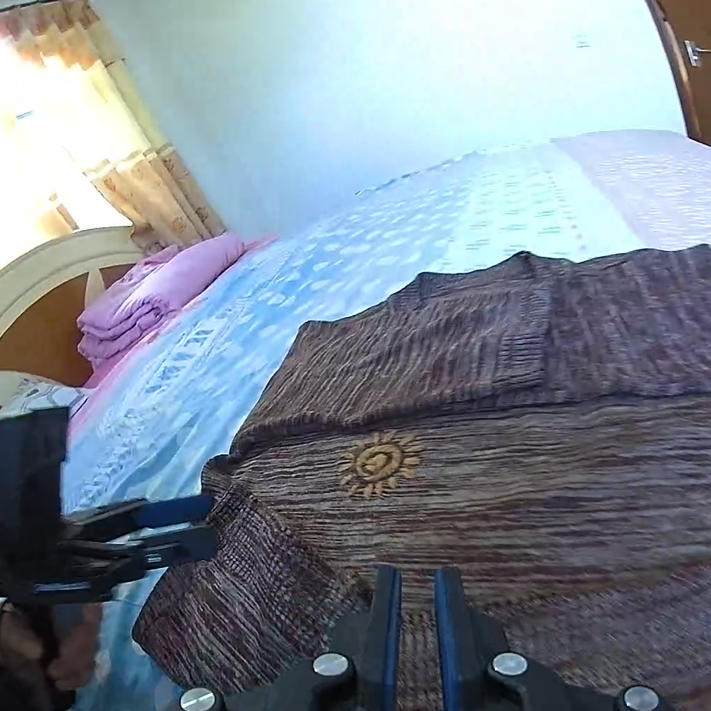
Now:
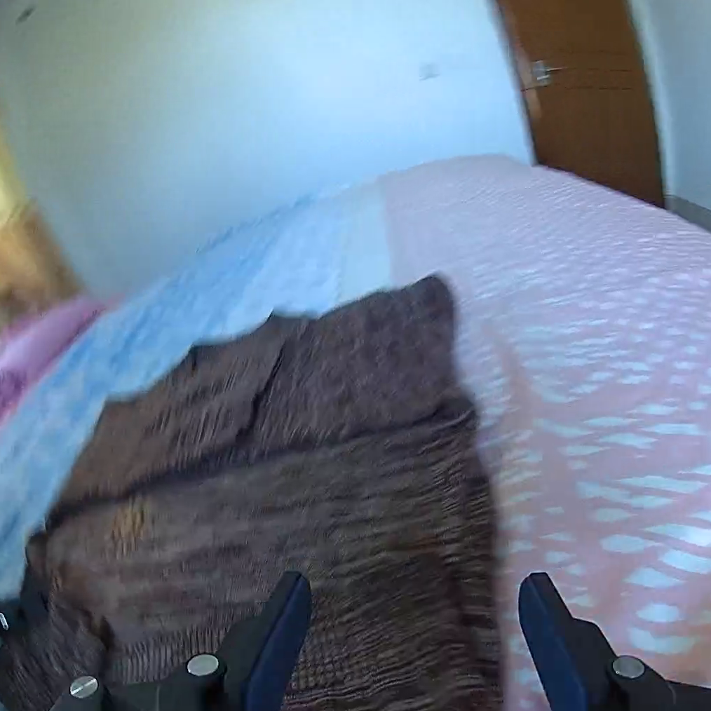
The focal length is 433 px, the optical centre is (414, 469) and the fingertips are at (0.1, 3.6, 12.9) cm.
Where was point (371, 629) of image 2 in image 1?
out of view
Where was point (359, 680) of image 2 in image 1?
out of view
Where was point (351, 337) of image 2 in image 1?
[635, 291]
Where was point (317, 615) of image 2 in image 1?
[697, 584]
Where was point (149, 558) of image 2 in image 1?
[424, 503]
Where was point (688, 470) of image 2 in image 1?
out of view
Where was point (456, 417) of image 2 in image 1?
out of view
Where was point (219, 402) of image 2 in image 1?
[494, 333]
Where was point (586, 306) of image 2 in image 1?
out of view
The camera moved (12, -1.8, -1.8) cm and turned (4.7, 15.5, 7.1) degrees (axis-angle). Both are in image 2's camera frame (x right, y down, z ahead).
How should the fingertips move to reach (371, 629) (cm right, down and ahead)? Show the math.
In image 1: out of view, so can't triangulate
Depth by eye ≈ 17.0 cm
Right of the camera ≈ -1.8 cm
Down from the camera ≈ 6.6 cm
From the fingertips = (right, down, depth) - fingertips = (-1.8, 6.6, 17.0) - (0.1, 3.6, 12.9) = (-1.9, 3.0, 4.1) cm
Would closing now pinch that exact spot? no
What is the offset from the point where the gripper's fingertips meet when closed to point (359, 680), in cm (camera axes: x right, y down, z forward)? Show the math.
In image 1: out of view, so can't triangulate
Depth by eye ≈ 15.6 cm
Right of the camera ≈ -2.2 cm
Down from the camera ≈ 8.4 cm
From the fingertips = (right, down, depth) - fingertips = (-2.2, 8.4, 15.6) - (0.1, 3.6, 12.9) = (-2.3, 4.8, 2.7) cm
Would closing now pinch that exact spot? no
